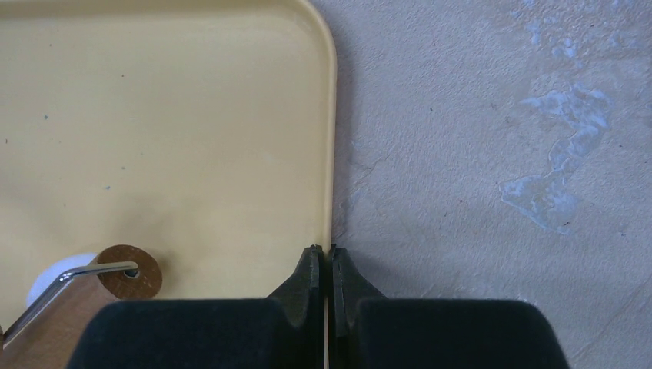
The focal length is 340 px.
TCP to the tray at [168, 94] along tool axis: 2.3 in
the wooden rolling pin at [39, 349] from gripper fingertips: 4.7 in
the tray sideways distance from gripper: 3.0 in to the left
